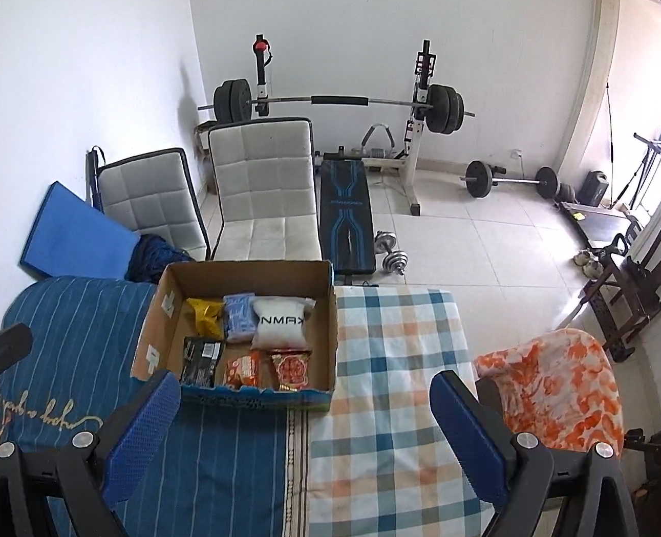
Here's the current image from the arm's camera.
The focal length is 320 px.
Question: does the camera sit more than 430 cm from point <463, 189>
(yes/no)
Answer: No.

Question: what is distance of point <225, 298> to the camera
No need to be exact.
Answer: Approximately 59 cm.

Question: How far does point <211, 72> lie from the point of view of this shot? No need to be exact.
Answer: Approximately 173 cm.

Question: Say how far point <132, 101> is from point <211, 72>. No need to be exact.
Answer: Approximately 88 cm.

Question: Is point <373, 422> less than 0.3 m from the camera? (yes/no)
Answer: No.

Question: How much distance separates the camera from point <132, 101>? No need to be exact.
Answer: Approximately 107 cm.

